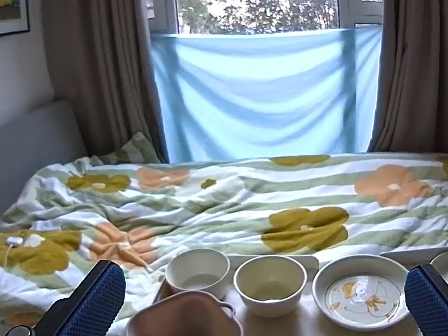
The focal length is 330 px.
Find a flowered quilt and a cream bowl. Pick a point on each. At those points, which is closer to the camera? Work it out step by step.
Flowered quilt: pixel (266, 207), depth ≈ 118.6 cm
Cream bowl: pixel (269, 285), depth ≈ 55.0 cm
Compare the depths: 55.0 < 118.6
Closer to the camera: cream bowl
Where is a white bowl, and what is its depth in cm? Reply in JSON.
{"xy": [198, 271], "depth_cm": 58.5}
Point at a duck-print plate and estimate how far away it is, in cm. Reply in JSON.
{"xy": [361, 291], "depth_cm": 53.5}
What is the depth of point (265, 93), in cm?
168.4
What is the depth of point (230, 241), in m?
1.00
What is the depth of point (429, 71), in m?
1.41
